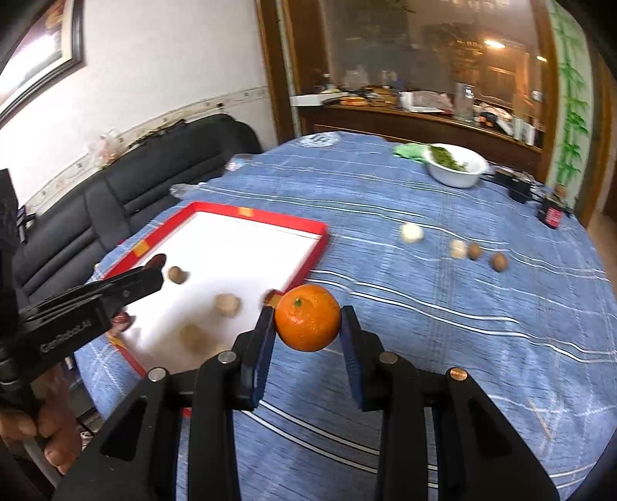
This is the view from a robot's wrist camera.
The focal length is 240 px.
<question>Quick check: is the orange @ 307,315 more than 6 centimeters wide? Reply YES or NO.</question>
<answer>NO</answer>
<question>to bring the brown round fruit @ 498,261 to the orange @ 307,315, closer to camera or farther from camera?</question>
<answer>closer</answer>
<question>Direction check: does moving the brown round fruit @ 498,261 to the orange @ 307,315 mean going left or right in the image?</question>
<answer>left</answer>
